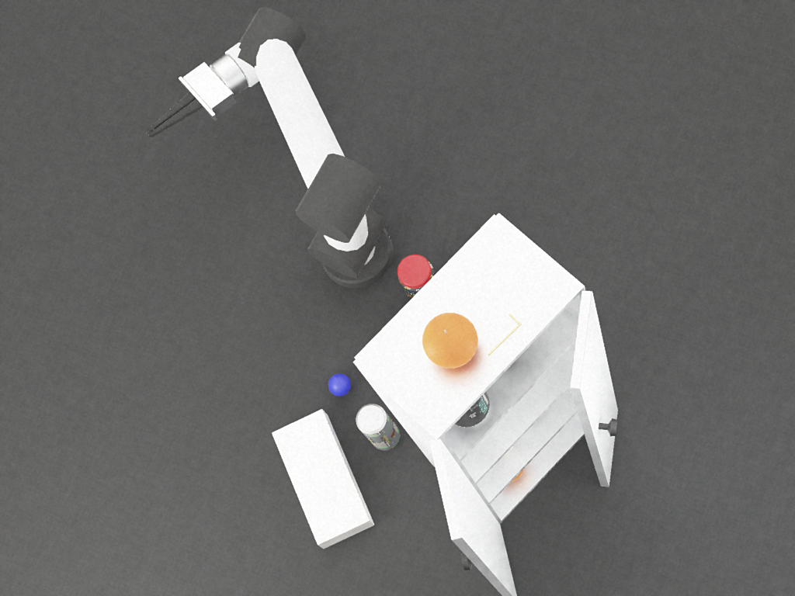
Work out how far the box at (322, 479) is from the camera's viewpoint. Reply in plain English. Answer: The box at (322, 479) appears at a camera distance of 9.0 ft.
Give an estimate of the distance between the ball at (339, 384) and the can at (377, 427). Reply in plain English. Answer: Straight-line distance, the ball at (339, 384) to the can at (377, 427): 0.5 ft.
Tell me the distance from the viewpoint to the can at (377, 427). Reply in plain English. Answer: The image puts the can at (377, 427) at a depth of 8.7 ft.
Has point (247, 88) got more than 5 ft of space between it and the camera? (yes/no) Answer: yes
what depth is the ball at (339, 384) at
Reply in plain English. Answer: The camera is separated from the ball at (339, 384) by 9.2 ft.
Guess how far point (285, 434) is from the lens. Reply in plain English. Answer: The camera is separated from point (285, 434) by 9.1 ft.
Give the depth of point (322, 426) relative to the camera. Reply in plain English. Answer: The scene depth at point (322, 426) is 9.1 ft.
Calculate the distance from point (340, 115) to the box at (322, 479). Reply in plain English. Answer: Straight-line distance, point (340, 115) to the box at (322, 479): 2.4 ft.
